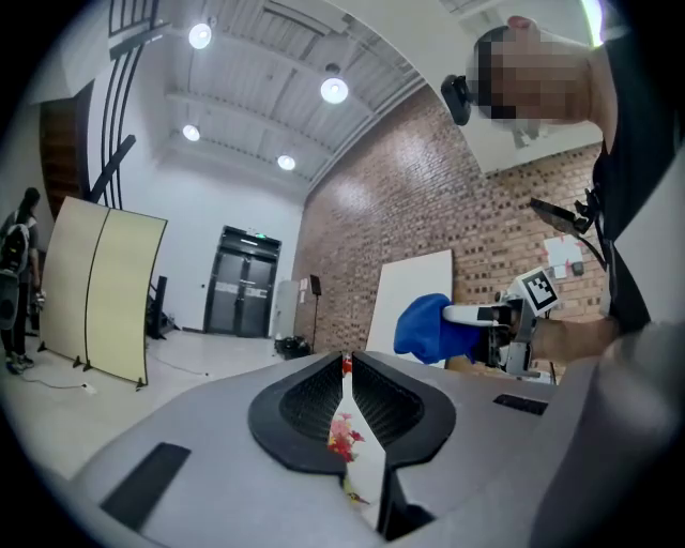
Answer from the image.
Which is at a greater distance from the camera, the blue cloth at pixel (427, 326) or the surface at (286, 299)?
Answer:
The surface at (286, 299)
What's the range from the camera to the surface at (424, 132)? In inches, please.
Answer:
76.1 inches
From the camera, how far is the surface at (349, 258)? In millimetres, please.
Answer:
2821 millimetres
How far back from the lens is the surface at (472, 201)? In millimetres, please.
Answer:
1322 millimetres
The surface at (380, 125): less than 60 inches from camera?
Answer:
No
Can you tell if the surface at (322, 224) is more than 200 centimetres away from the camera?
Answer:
Yes
